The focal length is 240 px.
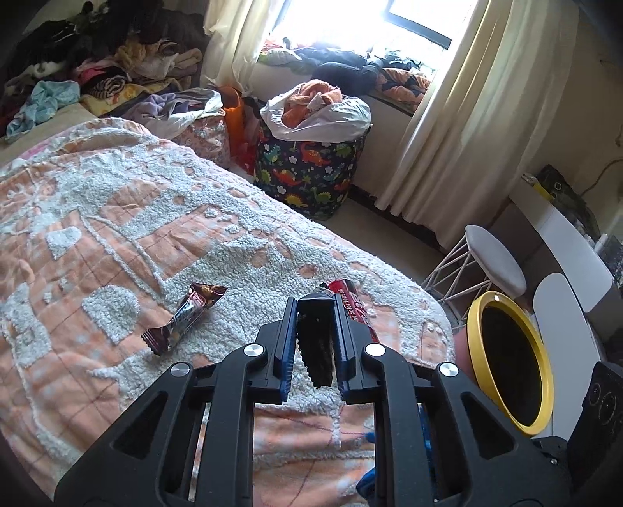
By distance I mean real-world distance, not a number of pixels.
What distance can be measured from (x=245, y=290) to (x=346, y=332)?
0.474ft

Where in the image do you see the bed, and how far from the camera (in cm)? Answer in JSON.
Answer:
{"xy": [117, 218], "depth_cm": 20.6}

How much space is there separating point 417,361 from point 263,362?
210 mm

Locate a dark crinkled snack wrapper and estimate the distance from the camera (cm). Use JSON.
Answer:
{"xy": [316, 343], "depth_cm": 10.7}

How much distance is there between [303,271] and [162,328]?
15.4 cm

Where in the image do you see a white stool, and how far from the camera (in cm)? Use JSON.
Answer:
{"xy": [493, 261], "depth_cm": 64.0}

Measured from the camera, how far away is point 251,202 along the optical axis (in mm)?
296

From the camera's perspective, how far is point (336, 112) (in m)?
0.86

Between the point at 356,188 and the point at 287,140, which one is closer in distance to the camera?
the point at 287,140

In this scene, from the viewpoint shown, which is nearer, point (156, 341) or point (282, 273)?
point (156, 341)

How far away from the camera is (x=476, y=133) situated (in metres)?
0.90

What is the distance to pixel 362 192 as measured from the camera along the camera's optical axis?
1.41m

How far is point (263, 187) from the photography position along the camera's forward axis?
1.20 meters

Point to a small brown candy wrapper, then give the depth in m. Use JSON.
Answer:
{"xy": [183, 318], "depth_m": 0.154}

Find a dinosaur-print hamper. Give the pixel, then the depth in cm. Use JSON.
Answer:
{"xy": [312, 176], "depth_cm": 103.7}

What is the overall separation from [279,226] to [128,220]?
181 millimetres

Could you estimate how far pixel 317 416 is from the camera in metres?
0.15

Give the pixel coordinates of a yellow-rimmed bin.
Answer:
[506, 363]

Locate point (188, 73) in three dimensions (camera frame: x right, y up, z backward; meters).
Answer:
(-0.787, 1.124, -1.084)

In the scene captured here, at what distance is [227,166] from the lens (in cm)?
130.5

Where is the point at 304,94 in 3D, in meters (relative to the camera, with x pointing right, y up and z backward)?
(-0.030, 0.679, -0.906)

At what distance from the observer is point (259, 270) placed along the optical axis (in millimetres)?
231

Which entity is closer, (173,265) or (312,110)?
(173,265)
